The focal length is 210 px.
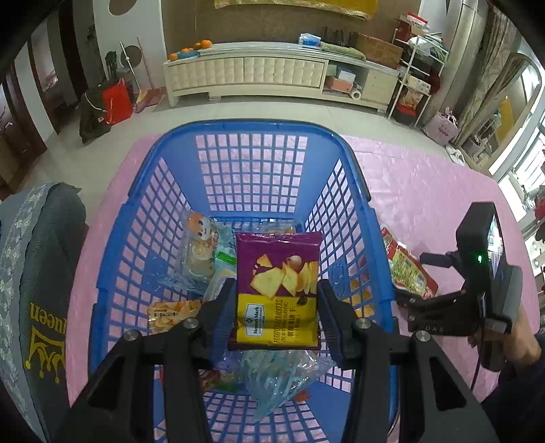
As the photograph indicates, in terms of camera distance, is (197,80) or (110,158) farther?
(197,80)

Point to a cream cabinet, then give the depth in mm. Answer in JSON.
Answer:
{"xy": [273, 72], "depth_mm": 1030}

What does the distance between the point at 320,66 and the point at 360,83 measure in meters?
0.326

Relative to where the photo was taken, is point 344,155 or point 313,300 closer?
point 313,300

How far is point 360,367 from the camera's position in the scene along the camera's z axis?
54 mm

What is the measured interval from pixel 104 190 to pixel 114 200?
0.818 m

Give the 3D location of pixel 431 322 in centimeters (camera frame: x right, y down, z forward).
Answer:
(14.7, 8.8, 14.3)

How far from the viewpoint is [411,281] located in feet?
0.741

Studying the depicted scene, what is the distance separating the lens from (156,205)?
14.8cm

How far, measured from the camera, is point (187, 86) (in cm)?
104.7

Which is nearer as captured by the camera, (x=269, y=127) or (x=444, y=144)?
(x=269, y=127)

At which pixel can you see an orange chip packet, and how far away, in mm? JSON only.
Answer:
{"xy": [170, 314], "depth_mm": 125}

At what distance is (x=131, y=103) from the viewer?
1.083 m

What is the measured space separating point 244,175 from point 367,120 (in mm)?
1344

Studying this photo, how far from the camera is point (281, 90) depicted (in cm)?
113.8

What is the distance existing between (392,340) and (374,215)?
0.256ft

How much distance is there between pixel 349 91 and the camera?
1135 mm

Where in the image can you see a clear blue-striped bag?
[276,378]

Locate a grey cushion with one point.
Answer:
[37, 279]

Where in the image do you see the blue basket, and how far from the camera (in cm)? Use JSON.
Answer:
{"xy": [252, 128], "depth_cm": 16.7}

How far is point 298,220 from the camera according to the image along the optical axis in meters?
0.243

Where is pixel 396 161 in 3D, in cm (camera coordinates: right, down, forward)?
(23.7, -13.4, 34.6)
